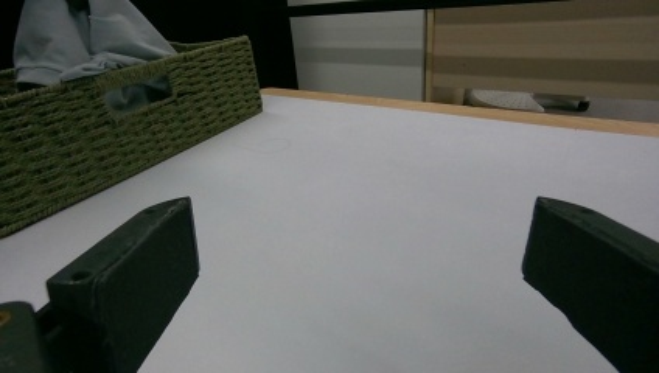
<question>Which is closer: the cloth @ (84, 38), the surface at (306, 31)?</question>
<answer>The cloth @ (84, 38).</answer>
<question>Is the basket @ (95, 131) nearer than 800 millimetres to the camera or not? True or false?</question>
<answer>True.</answer>
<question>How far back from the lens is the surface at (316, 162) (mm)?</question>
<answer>Roughly 393 millimetres.</answer>
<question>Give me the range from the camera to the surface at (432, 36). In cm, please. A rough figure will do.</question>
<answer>Roughly 146 centimetres.</answer>
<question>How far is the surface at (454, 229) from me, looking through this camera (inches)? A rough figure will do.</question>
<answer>Roughly 11 inches.</answer>
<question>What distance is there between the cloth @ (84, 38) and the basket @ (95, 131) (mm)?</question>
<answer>Roughly 108 millimetres.</answer>
